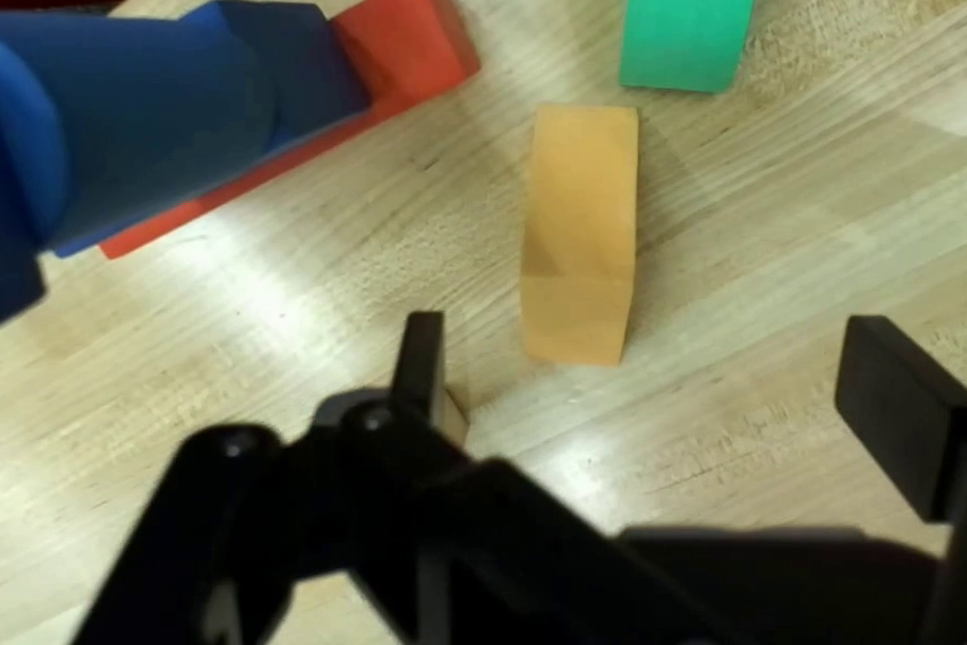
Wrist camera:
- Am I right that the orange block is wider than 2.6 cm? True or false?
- true
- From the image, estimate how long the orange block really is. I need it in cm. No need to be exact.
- 9 cm
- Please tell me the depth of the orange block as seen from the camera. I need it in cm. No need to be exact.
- 26 cm
